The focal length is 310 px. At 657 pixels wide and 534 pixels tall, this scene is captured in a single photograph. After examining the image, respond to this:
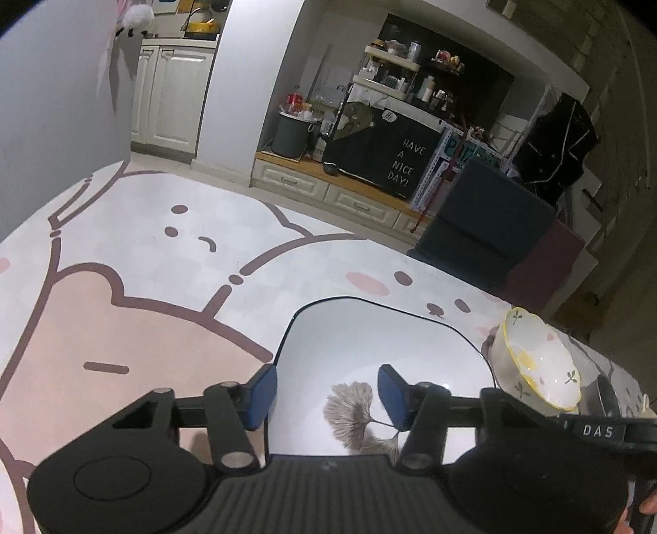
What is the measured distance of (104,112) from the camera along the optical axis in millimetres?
520

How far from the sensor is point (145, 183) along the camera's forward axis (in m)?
0.336

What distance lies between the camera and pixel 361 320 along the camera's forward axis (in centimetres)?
28.2

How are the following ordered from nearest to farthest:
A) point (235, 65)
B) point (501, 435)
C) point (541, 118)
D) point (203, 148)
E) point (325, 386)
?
point (501, 435) < point (325, 386) < point (541, 118) < point (235, 65) < point (203, 148)

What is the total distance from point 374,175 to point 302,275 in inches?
67.32

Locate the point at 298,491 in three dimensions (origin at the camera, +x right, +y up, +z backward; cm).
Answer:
(-0.6, -3.7, -5.1)

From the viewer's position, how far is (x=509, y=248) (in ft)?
3.178

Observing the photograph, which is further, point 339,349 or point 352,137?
point 352,137

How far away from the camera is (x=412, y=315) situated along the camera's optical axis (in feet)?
1.022

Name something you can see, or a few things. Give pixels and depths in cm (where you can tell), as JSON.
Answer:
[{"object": "grey wall", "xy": [49, 103]}, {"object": "dark blue chair", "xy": [485, 230], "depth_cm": 96.1}, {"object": "steel bowl", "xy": [606, 397]}, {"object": "white square plate", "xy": [370, 341]}, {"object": "bear-pattern tablecloth", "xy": [164, 288], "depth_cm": 24.3}]

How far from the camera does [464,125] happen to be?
4.882 feet

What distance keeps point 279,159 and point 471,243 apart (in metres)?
1.300

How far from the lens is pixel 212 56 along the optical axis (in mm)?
1332

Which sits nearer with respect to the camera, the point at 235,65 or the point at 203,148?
the point at 235,65

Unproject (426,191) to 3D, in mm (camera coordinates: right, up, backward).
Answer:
(617, 681, -1763)

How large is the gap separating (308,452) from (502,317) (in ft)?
1.132

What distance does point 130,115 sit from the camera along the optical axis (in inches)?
24.95

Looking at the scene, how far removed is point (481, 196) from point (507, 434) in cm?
101.7
